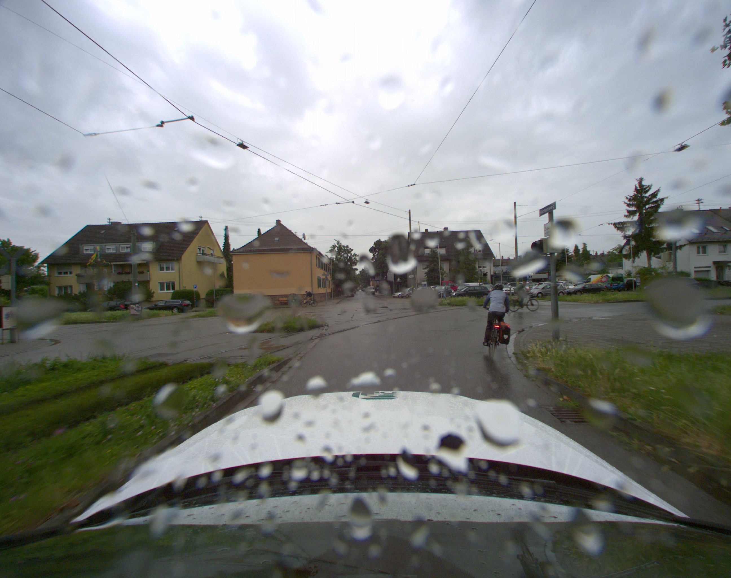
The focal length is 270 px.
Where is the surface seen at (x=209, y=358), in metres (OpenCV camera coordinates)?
(-3.92, 1.69, 6.64)

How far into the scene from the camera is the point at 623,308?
50.2ft

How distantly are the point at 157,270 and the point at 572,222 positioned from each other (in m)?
46.7

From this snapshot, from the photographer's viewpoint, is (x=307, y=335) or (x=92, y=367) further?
(x=307, y=335)

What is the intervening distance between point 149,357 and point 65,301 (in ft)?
135

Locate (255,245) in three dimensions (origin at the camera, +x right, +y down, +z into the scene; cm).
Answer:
(-1473, -533, 3514)

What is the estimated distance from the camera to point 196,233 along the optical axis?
136 feet

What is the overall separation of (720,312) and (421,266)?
43.8 m

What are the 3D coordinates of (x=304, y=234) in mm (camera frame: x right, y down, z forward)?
(-9221, -7289, 38219)

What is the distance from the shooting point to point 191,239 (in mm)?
40360

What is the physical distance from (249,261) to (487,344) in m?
33.4

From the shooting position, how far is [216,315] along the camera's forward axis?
2039cm

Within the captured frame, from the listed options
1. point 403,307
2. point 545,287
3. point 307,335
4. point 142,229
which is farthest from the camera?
point 142,229

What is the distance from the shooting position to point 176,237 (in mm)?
40832

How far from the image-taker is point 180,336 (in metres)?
10.9

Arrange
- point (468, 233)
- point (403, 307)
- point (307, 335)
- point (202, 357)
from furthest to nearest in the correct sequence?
point (468, 233), point (403, 307), point (307, 335), point (202, 357)

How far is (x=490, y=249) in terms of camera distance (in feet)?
184

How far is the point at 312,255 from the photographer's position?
1364 inches

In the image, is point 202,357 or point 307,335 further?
point 307,335

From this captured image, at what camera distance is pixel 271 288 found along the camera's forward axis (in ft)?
113

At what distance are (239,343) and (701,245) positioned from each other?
193 feet

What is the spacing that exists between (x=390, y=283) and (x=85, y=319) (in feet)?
156

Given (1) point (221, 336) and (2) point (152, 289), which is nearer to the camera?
(1) point (221, 336)
